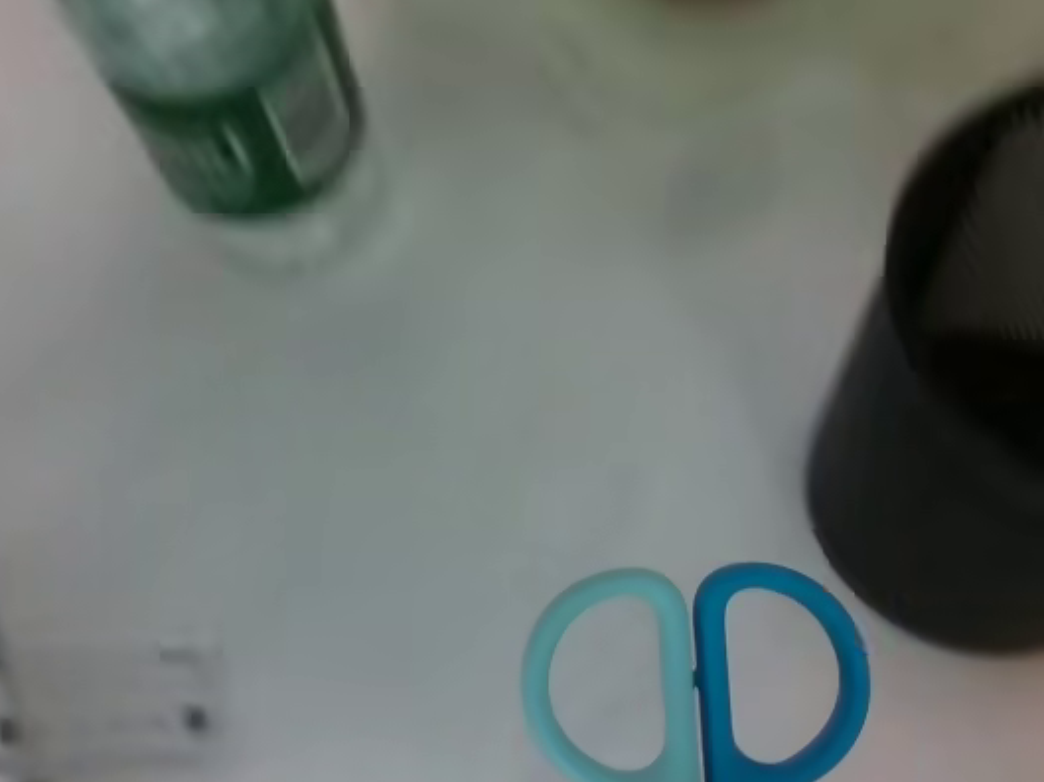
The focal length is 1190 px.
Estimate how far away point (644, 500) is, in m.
0.30
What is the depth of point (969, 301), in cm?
27.4
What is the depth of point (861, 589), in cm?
28.2
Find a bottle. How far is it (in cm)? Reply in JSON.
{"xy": [222, 58], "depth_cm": 25.7}
